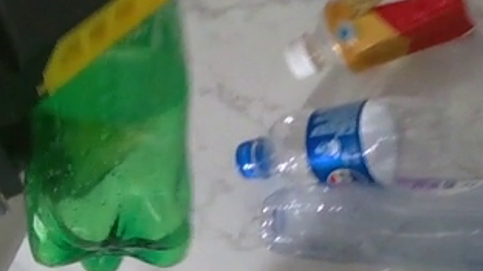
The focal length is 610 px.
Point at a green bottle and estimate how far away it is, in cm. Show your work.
Position in the image: (107, 194)
Edge pixels: (33, 140), (184, 135)
Size in the image = √((184 − 33)² + (140 − 135)²) = 151 px
Physical size ≈ 5.1 cm
Distance = focal length × physical size / size in the image = 610 × 5.1 / 151 = 20.6 cm
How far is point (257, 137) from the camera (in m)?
0.509
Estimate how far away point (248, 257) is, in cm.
47.1
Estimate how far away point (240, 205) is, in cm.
49.4
